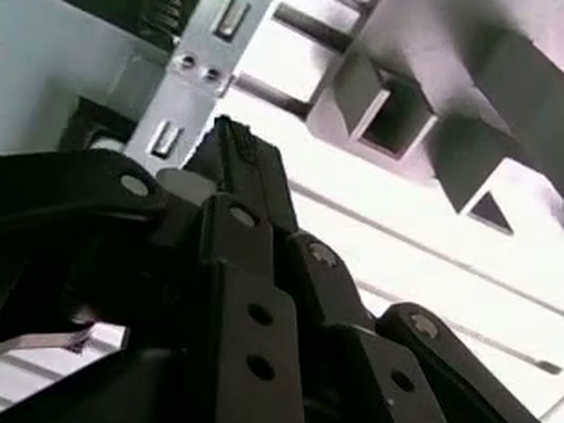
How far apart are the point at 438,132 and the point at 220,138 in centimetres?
25.0

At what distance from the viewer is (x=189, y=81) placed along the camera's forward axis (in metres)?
0.186

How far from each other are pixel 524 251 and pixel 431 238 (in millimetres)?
54

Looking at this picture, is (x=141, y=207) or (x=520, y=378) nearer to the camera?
(x=141, y=207)

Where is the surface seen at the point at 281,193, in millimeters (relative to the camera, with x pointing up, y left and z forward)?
(4, 0, 145)

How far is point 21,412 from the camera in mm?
72

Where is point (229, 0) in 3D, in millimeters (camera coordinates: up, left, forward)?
(51, 13, 176)

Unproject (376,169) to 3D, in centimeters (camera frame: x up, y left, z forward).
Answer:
(2.3, -4.9, 39.9)

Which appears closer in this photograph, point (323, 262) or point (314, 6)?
point (323, 262)

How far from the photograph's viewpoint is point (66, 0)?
187mm

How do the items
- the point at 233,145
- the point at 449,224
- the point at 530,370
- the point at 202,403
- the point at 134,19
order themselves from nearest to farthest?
the point at 202,403
the point at 233,145
the point at 134,19
the point at 449,224
the point at 530,370

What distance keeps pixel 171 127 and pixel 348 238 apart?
0.242 meters

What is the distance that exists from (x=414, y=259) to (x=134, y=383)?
363 millimetres

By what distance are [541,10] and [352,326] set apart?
0.958 feet

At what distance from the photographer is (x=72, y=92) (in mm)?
198

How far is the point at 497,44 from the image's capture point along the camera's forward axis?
362mm

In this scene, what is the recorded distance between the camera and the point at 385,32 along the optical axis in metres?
0.354

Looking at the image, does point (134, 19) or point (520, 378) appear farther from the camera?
point (520, 378)

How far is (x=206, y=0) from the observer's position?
0.176m

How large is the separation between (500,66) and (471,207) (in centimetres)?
6.8

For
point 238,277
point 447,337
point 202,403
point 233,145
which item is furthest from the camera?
point 233,145

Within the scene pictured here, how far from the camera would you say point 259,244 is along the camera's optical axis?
0.386 feet

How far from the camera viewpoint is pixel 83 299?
111 millimetres
